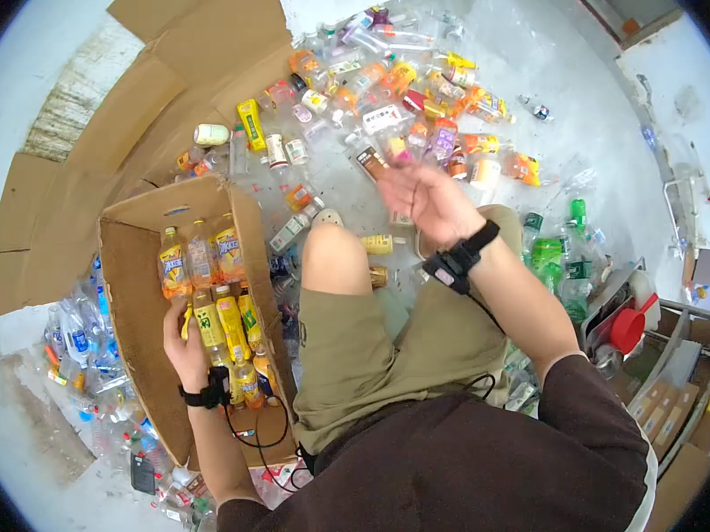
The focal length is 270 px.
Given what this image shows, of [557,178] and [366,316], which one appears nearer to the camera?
[366,316]

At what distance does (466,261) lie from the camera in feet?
1.002

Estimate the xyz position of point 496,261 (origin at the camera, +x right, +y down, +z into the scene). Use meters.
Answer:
(0.163, -0.004, 0.285)

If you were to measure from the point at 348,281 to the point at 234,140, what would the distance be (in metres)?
0.688

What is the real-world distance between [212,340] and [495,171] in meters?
0.960

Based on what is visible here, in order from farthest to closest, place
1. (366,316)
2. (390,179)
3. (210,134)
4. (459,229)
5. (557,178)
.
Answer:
(557,178)
(210,134)
(366,316)
(390,179)
(459,229)

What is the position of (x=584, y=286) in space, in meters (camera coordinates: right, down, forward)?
(0.878, 0.086, 0.766)

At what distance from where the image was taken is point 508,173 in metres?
0.762

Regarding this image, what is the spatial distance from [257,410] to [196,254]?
47.5 centimetres

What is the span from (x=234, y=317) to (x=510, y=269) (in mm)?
655

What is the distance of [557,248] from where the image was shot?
31.11 inches

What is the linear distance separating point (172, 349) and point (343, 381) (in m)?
0.262

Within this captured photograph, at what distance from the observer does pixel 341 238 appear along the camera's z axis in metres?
0.389

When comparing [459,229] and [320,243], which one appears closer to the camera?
[459,229]

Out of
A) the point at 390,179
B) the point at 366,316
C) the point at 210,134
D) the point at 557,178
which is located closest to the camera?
the point at 390,179

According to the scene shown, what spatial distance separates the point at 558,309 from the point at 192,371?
511mm

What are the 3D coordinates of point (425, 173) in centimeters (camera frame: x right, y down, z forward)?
(8.5, -11.0, 30.6)

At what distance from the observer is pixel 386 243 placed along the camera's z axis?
768mm

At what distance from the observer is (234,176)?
76.5 centimetres

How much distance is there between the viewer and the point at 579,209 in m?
0.781

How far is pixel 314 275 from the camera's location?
0.378 metres

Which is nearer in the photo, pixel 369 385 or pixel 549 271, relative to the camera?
pixel 369 385

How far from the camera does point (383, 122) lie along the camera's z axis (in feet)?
2.423
